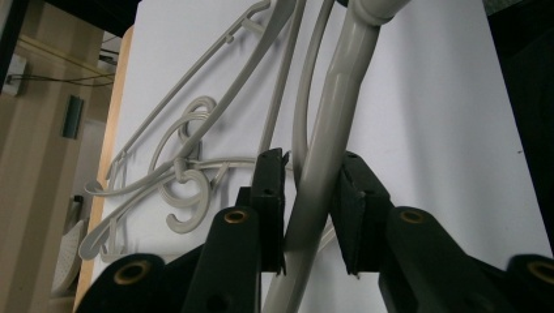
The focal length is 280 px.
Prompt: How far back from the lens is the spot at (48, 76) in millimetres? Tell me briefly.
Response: 1280 millimeters or so.

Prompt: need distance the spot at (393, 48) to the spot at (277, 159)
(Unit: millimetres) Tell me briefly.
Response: roughly 163 millimeters

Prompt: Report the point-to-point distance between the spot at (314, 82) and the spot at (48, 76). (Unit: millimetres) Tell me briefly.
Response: About 1518 millimeters.

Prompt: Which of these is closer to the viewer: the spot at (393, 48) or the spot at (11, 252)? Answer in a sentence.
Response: That's the spot at (393, 48).

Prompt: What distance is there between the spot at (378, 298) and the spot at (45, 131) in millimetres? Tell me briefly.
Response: Just about 1521 millimeters.

